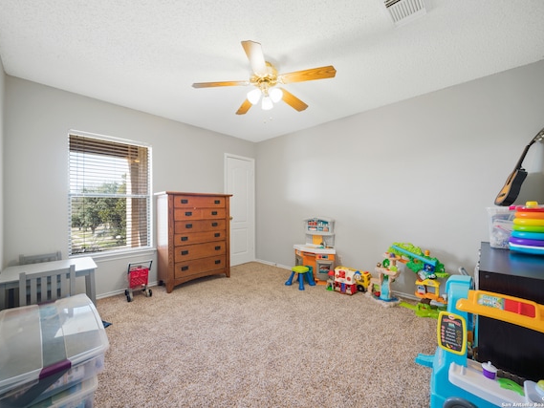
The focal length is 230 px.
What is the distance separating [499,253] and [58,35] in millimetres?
3615

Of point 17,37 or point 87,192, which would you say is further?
point 87,192

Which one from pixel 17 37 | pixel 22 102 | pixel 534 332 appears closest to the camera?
pixel 534 332

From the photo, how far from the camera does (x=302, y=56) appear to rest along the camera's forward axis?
199 cm

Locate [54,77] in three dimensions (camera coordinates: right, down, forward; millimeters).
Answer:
(-2184, -1270, 2357)

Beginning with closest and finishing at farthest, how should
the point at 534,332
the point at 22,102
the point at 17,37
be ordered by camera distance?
the point at 534,332 < the point at 17,37 < the point at 22,102

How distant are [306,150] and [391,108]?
1.37 m

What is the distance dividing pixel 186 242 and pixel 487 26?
11.7 ft

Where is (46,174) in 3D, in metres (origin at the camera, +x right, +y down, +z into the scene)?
(-2.41, -0.32, 2.50)

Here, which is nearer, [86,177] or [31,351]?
[31,351]

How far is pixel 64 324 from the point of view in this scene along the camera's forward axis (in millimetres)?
1408

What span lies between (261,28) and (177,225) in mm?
2380

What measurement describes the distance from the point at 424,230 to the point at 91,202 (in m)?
4.00

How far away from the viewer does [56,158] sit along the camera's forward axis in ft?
8.40

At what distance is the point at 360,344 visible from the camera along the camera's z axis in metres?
1.82

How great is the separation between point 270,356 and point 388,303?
152cm

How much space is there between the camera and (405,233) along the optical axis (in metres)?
2.78

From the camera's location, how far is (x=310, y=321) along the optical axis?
2197 mm

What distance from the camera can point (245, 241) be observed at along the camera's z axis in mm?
4468

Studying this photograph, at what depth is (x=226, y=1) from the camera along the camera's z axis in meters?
1.45

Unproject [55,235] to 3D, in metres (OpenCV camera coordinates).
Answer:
(-2.36, 0.35, 2.56)

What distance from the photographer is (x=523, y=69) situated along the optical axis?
2.07 m

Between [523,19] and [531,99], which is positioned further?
[531,99]
